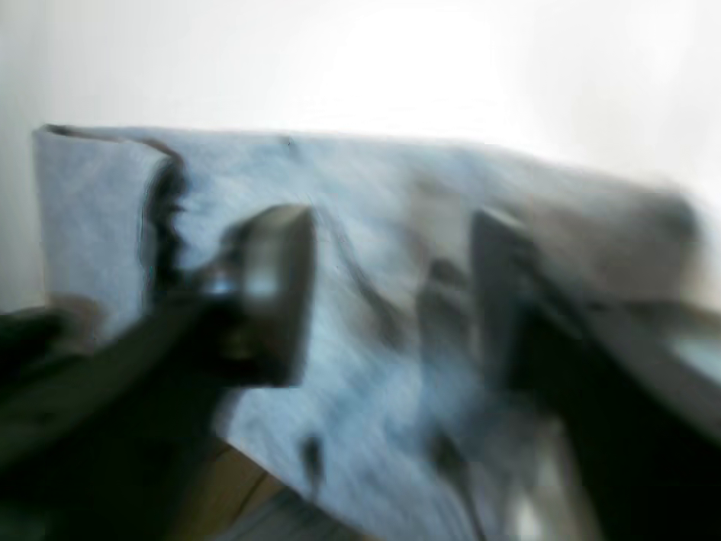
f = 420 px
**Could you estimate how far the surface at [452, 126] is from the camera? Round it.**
18 cm

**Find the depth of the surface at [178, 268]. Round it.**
32 cm

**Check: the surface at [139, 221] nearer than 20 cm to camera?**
No

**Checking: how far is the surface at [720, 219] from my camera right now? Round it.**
14 cm

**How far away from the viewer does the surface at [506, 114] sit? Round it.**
17 cm

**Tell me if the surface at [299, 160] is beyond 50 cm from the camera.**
No

